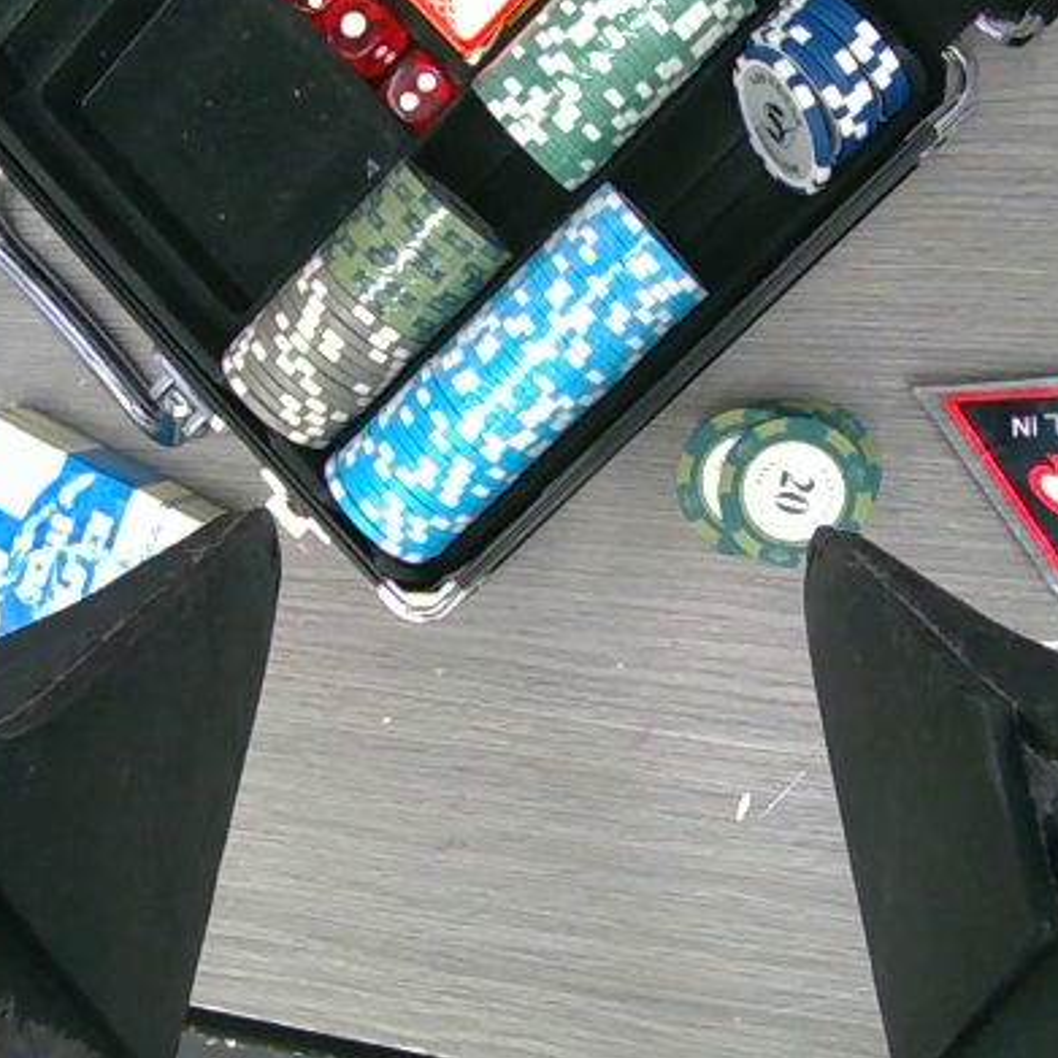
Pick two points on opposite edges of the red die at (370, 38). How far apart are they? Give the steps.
Real size ≈ 2.4 cm
Endpoints: (334, 3), (396, 64)
Apparent size = √((396 - 334)² + (64 - 3)²) = 87 px
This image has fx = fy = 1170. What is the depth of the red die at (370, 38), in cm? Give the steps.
Depth = focal length × real size / apparent size = 1170 × 2.4 / 87 = 32.3 cm
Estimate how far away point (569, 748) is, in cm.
35.2
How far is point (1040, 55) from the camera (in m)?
0.311
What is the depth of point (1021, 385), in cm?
31.3
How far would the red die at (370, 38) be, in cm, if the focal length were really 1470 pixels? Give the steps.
Depth = focal length × real size / apparent size = 1470 × 2.4 / 87 = 40.6 cm
